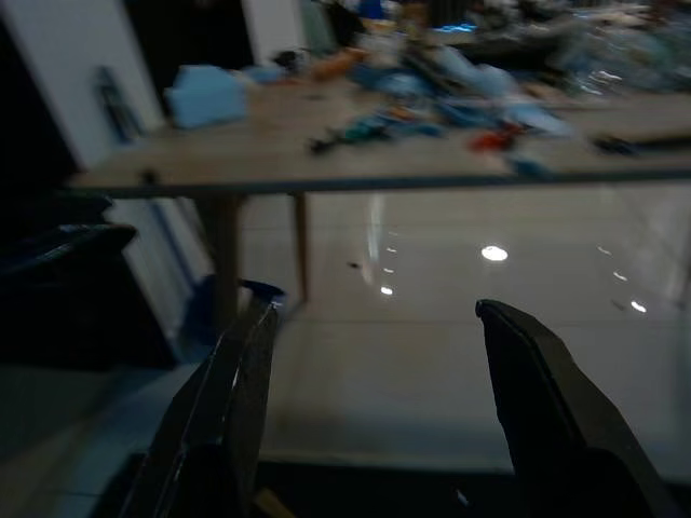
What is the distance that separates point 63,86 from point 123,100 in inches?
5.70

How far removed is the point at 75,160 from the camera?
875 millimetres

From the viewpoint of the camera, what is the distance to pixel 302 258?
4.120 ft

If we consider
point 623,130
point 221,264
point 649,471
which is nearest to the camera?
point 649,471

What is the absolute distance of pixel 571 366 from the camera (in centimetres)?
8.0

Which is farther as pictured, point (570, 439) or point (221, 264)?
point (221, 264)

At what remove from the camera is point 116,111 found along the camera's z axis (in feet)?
3.185

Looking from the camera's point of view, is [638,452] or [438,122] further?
[438,122]

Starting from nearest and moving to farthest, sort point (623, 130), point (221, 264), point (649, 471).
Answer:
point (649, 471) < point (623, 130) < point (221, 264)

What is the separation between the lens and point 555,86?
629 millimetres

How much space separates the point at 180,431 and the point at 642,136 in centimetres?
53.6

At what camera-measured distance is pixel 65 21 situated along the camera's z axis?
0.864 m

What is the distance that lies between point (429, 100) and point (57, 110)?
0.712 m

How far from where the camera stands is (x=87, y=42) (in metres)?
0.913

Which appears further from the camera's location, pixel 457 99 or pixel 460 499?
pixel 460 499

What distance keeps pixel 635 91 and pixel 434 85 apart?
262 mm

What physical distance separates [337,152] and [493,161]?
0.593 ft

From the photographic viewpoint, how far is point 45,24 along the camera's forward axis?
832 millimetres

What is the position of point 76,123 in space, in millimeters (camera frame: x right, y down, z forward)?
(-542, -259, 880)

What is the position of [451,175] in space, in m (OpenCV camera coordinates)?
(0.108, -0.079, 0.450)

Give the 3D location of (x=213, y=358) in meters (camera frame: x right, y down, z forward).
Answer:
(-0.026, 0.021, 0.085)

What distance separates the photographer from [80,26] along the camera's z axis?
2.937 feet

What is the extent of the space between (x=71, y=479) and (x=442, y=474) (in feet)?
2.573
